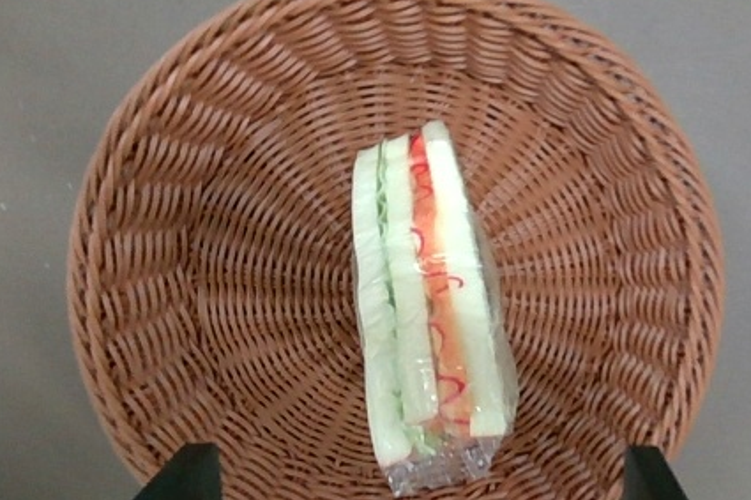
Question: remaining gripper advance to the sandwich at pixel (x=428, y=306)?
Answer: 10.0 centimeters

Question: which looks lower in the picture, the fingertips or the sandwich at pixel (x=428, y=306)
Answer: the fingertips

